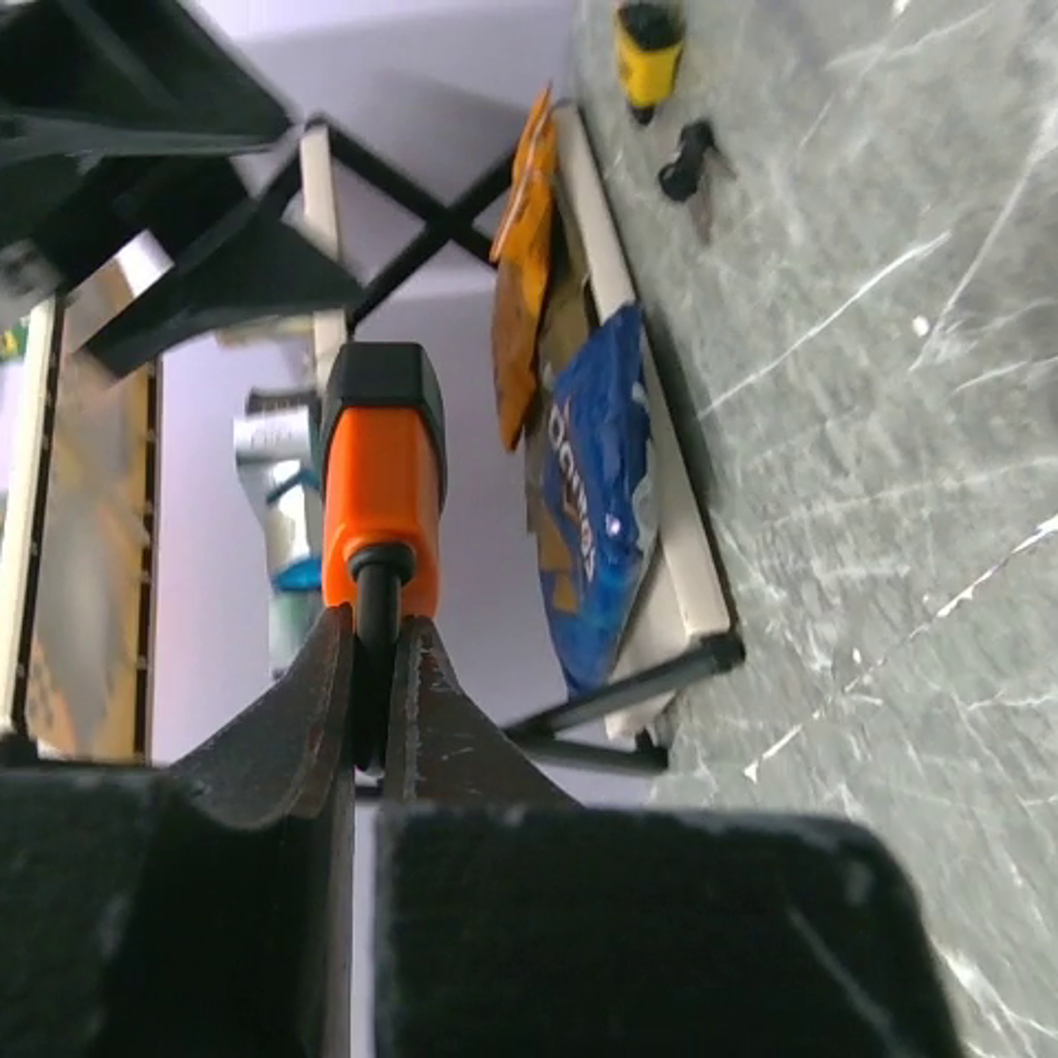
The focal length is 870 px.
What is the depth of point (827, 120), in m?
0.337
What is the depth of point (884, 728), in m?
0.349
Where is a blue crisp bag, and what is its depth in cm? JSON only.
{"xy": [587, 461], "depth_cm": 55.0}
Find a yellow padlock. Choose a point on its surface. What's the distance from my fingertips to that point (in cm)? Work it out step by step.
Where the fingertips would meet: pixel (390, 637), depth: about 14.9 cm
Yellow padlock: pixel (651, 31), depth: about 47.3 cm
Ahead = object depth - fingertip depth = 47.3 - 14.9 = 32.4 cm
Right of the fingertips: about 13.1 cm
Down from the fingertips: about -29.6 cm
Distance = sqrt(ahead^2 + right^2 + down^2) = sqrt(32.4^2 + 13.1^2 + (-29.6)^2) = 45.8 cm
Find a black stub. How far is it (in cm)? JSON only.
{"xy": [375, 373], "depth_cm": 15.2}
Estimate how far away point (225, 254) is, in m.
0.347
